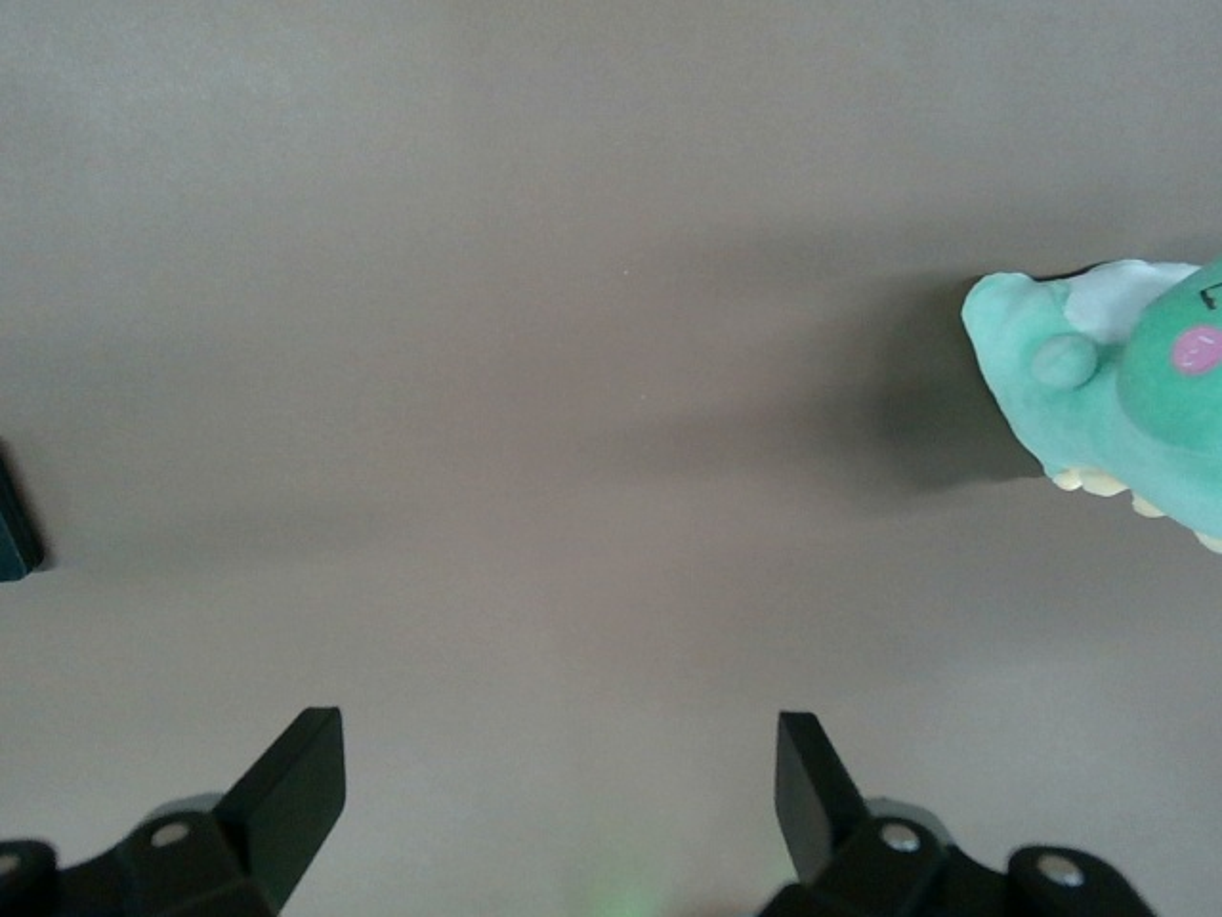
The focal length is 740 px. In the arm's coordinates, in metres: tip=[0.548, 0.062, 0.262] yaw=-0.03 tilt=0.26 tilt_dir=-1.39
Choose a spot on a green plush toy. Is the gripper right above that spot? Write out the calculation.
Green plush toy: at (1100, 362)
Going straight down, the gripper lands at: (564, 395)
Error right in the picture ≈ 0.233 m
Error up in the picture ≈ 0.038 m
Picture right, in the arm's axes = (cos(yaw), sin(yaw)) = (cos(-0.03), sin(-0.03)) = (1.000, -0.030)
Picture up, in the arm's axes = (-sin(yaw), cos(yaw)) = (0.030, 1.000)
Move = error right · picture right + error up · picture up = 0.233 · (1.000, -0.030) + 0.038 · (0.030, 1.000) = (0.234, 0.031) m
Goal = tip + move = (0.548, 0.062) + (0.234, 0.031) = (0.782, 0.093) m
Distance to move = √(0.234² + 0.031²) = 0.236 m
Lined up (within 0.02 m)? 0.236 ≥ 0.02, so no
